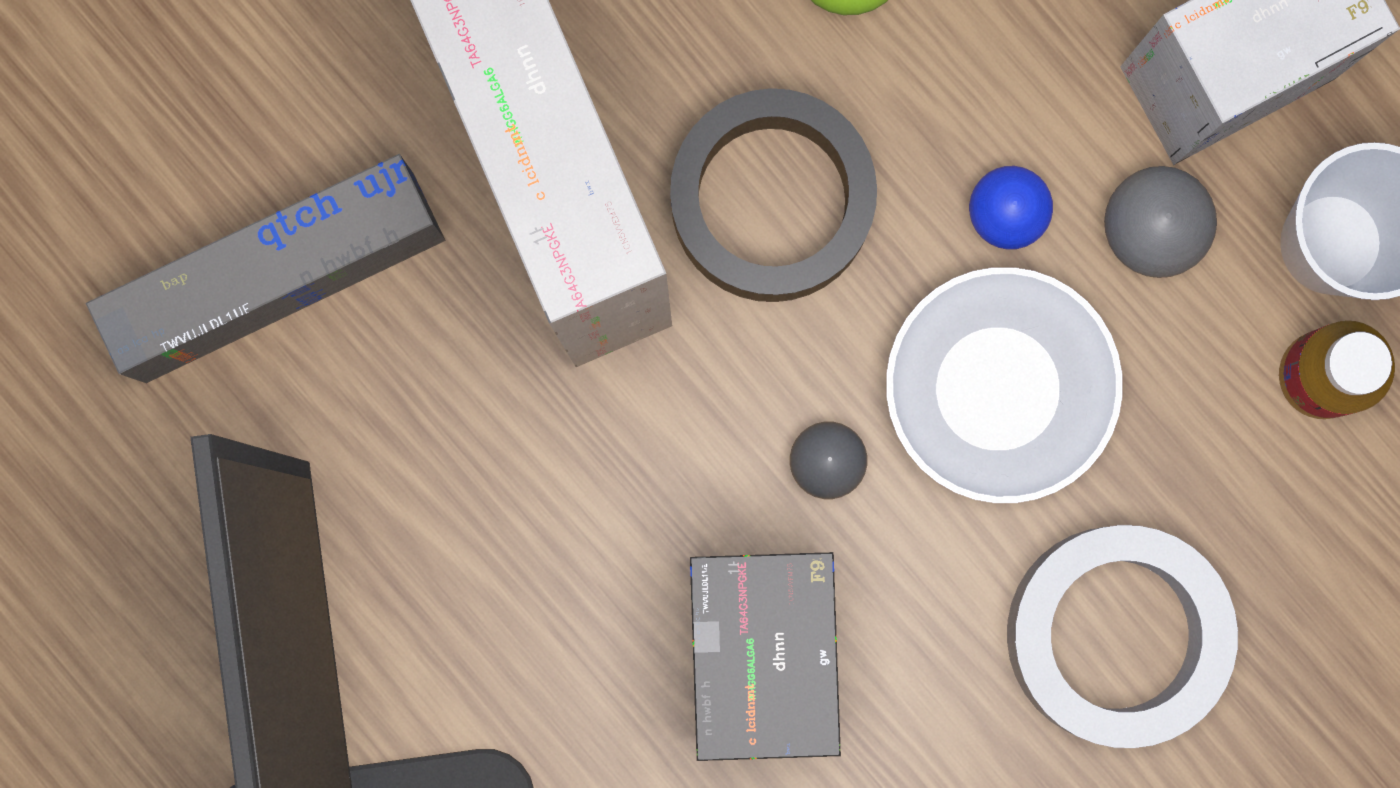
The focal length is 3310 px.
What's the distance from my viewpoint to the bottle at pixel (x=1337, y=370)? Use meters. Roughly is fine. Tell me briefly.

Approximately 1.6 m.

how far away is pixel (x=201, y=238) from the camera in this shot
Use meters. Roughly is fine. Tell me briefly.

Close to 1.7 m.

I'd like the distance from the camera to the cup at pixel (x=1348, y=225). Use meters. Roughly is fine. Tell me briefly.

That's 1.7 m.

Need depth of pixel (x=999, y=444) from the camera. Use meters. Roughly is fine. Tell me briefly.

1.7 m.

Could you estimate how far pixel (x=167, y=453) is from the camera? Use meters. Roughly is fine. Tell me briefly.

It's roughly 1.7 m from the lens.

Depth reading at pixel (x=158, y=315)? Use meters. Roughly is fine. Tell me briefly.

Roughly 1.6 m.

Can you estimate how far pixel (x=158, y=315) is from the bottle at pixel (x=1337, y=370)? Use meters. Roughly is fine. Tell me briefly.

0.6 m

